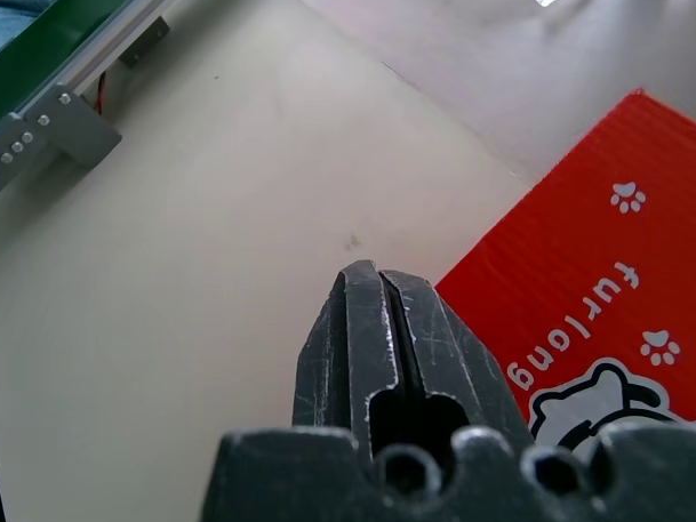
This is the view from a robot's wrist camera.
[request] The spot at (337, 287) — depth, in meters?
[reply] 0.082 m
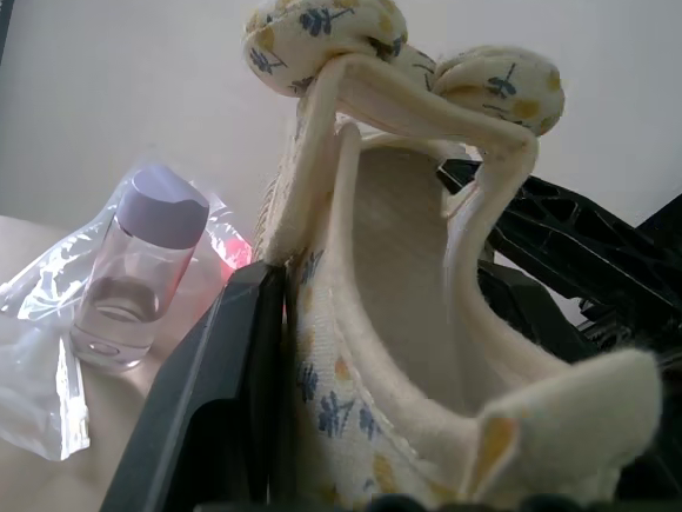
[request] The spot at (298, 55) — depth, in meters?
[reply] 0.083 m
